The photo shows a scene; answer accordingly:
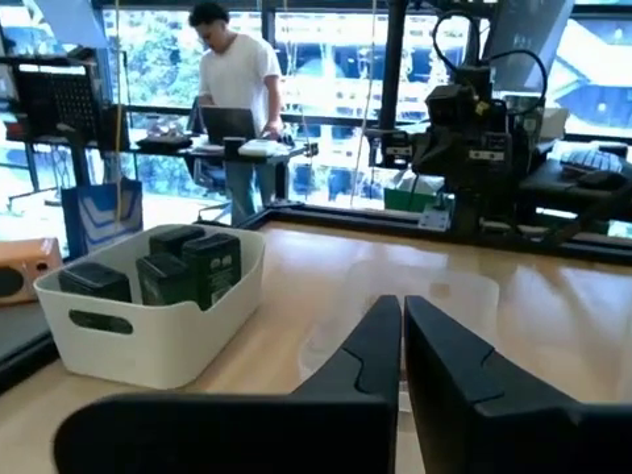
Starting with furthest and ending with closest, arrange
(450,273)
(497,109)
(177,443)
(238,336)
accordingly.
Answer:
(497,109) → (238,336) → (450,273) → (177,443)

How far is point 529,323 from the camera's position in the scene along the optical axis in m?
0.475

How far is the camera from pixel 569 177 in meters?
0.999

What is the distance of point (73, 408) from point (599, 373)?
0.468 metres

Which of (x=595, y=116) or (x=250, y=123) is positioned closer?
(x=250, y=123)

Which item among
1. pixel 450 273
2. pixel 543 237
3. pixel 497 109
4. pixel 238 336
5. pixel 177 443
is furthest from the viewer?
pixel 543 237

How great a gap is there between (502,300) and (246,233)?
33.0 cm

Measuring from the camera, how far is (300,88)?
10.363ft

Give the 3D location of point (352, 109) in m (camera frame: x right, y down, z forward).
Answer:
(0.269, -0.922, 3.095)

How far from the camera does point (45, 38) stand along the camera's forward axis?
370.3 cm

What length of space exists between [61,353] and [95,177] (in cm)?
308.5

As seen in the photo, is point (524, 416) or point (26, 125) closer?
point (524, 416)

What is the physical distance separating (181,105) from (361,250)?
3.224 metres

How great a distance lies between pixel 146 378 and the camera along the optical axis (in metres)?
0.351

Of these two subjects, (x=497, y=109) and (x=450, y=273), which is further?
(x=497, y=109)

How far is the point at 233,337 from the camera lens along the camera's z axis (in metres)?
0.445

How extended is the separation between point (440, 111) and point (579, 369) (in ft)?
1.172

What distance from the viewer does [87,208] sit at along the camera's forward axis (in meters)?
2.900

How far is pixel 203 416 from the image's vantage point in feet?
0.117

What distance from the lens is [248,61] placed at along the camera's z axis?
2.311 meters

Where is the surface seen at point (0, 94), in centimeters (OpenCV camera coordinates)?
(-264.5, -120.4, 379.8)

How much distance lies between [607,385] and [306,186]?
2960mm

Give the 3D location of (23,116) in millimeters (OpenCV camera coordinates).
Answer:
(-1647, -680, 2534)
